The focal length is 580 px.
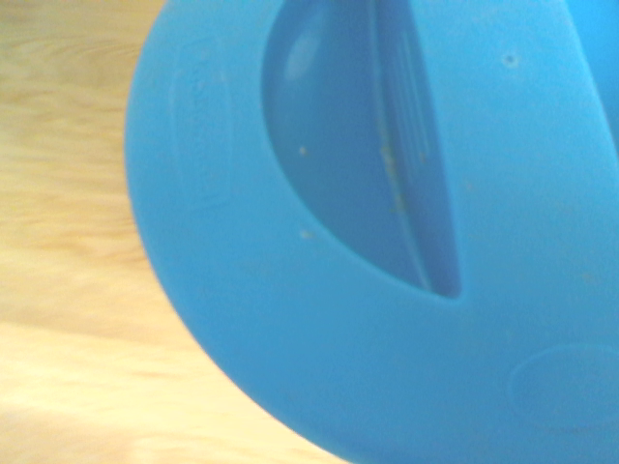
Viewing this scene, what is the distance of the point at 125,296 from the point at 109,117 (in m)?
0.154

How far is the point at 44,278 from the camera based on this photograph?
43.6 cm

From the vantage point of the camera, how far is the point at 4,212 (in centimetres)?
45.6

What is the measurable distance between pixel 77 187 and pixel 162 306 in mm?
121

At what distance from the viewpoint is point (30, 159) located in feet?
1.544

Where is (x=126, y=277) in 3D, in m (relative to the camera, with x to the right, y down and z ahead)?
(-0.136, 0.038, 0.435)

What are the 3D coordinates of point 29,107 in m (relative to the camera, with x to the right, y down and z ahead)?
(-0.231, -0.098, 0.488)

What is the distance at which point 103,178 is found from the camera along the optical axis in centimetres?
46.4

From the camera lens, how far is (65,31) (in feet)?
1.694

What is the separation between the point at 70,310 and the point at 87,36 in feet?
0.800

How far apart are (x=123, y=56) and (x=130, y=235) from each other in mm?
166

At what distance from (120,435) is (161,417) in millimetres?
28

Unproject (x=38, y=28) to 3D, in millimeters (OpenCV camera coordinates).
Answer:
(-238, -174, 517)

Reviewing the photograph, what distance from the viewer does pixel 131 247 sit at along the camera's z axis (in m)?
0.443

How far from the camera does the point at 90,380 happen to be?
409mm

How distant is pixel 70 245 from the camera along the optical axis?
44.4 centimetres

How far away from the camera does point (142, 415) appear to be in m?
0.401

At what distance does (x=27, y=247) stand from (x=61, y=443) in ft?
0.478
